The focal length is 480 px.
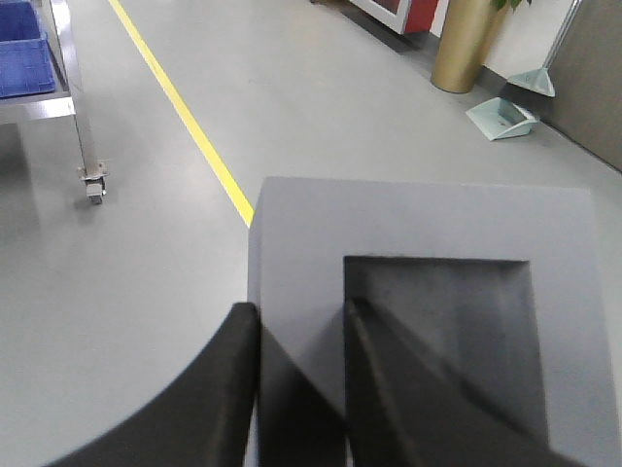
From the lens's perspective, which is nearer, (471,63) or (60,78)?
(60,78)

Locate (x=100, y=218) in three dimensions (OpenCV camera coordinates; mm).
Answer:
(-657, 19, 1591)

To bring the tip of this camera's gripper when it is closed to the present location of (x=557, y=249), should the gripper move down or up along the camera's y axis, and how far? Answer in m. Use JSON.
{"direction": "up", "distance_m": 0.020}

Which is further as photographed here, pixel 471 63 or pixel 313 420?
pixel 471 63

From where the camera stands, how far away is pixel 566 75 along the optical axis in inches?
87.76

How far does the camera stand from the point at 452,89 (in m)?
2.612

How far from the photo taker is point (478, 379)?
133 millimetres

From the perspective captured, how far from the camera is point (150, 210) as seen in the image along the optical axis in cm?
164.8

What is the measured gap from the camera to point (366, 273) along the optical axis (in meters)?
0.137

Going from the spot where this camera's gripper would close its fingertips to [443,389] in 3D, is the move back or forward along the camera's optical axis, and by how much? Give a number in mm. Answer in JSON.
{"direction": "back", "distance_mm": 38}

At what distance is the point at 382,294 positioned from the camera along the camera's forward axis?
0.440 feet

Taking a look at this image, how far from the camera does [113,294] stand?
4.508 feet

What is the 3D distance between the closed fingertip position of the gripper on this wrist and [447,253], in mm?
44

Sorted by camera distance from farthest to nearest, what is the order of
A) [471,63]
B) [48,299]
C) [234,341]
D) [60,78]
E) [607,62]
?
[471,63] → [607,62] → [60,78] → [48,299] → [234,341]

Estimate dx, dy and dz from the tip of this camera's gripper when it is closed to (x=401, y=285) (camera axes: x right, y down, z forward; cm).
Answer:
(2.9, -0.9, 1.6)

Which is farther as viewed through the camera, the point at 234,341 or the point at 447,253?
the point at 447,253

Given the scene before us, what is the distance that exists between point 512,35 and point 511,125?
47.5 centimetres

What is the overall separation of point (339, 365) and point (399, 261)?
0.035 meters

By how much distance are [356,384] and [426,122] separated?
2.392 m

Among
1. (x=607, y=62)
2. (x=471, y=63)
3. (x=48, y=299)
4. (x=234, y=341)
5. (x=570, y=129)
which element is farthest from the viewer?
(x=471, y=63)

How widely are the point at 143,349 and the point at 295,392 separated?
126.1 cm

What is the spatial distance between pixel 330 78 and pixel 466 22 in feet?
2.353

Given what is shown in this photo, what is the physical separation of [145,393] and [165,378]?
0.189ft

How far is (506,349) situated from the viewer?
0.443 ft

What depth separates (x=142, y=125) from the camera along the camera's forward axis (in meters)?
2.027

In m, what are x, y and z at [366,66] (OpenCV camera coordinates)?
(0.384, -0.836, 2.759)

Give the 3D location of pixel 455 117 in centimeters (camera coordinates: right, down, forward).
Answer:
(78.7, -48.3, 244.4)
